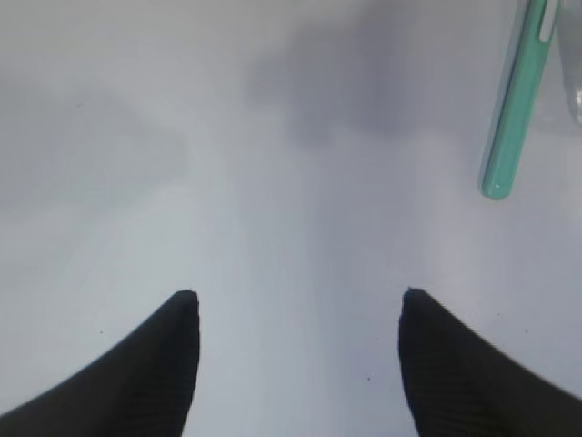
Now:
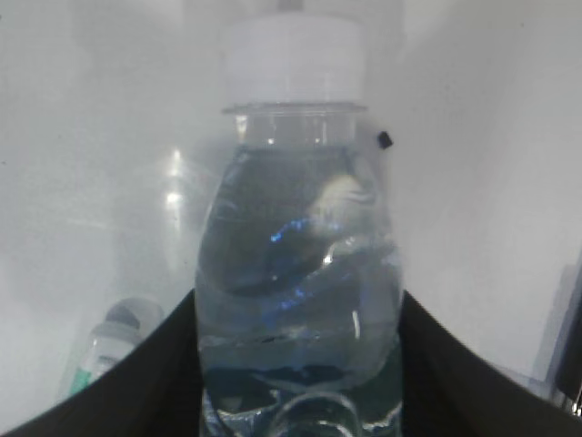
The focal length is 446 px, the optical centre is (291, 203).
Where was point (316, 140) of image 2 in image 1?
out of view
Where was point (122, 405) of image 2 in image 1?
on the gripper
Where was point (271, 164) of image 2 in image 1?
out of view
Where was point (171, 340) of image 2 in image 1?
on the gripper
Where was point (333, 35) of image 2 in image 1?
out of view
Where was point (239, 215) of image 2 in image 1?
out of view
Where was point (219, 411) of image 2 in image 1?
out of view
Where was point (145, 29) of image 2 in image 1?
out of view
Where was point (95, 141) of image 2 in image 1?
out of view
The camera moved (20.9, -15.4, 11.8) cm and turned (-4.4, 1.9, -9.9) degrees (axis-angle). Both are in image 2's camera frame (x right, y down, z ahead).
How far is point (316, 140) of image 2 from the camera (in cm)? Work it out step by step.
Match in image 1: out of view, so can't triangulate
Depth by eye ≈ 13.5 cm
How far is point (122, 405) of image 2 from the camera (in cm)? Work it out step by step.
Match in image 1: it moves with the camera, so can't triangulate
Depth by eye ≈ 6.9 cm
